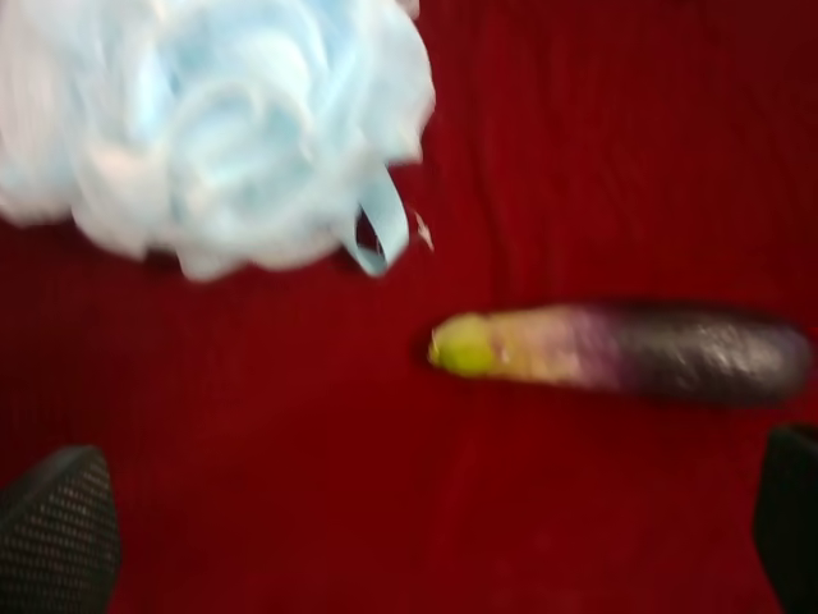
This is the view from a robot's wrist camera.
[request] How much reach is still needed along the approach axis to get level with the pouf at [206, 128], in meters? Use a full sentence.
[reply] Counting only the direction the gripper points, the pouf at [206, 128] is ahead of the jaw tips by 0.15 meters.
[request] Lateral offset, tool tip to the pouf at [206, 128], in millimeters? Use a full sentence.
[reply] For the fingers to line up with the pouf at [206, 128], the hand should shift 66 millimeters left.
